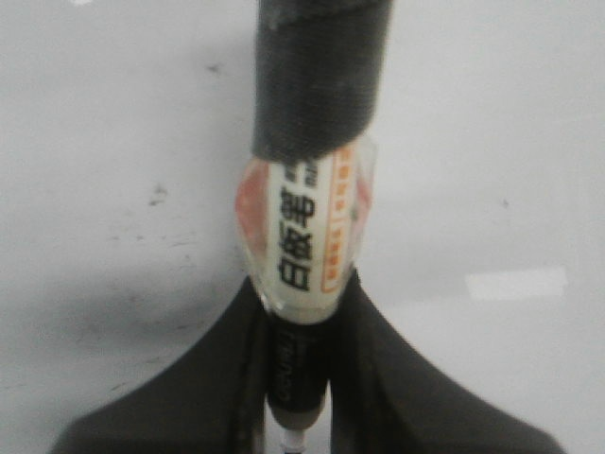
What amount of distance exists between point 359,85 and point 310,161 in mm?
14

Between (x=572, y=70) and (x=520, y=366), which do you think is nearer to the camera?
(x=572, y=70)

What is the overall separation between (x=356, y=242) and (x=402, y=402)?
6.6 cm

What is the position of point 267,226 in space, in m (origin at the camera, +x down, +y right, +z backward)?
(0.004, -0.007, -0.088)

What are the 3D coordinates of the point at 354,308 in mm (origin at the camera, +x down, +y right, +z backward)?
(22, 11, -99)

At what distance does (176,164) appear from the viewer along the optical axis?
130mm

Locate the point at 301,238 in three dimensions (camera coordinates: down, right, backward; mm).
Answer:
(6, 0, -85)

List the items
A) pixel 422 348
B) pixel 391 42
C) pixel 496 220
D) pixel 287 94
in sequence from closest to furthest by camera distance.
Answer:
pixel 287 94, pixel 391 42, pixel 496 220, pixel 422 348

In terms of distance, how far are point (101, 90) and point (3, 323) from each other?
0.093m

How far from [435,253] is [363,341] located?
6.5cm

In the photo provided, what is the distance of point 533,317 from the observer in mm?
156

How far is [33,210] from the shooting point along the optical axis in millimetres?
137

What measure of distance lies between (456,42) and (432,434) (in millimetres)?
90

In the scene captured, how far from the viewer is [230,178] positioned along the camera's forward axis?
0.132 m

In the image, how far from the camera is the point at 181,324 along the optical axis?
158mm

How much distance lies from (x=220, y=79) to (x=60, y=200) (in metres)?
0.061

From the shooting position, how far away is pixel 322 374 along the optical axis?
0.344 ft

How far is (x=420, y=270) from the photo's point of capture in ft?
0.482

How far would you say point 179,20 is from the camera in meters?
0.111

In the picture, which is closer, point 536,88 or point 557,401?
point 536,88

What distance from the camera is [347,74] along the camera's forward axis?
7.2cm

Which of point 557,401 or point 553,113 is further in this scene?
point 557,401

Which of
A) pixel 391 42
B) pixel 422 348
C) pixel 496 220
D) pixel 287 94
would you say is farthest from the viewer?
pixel 422 348
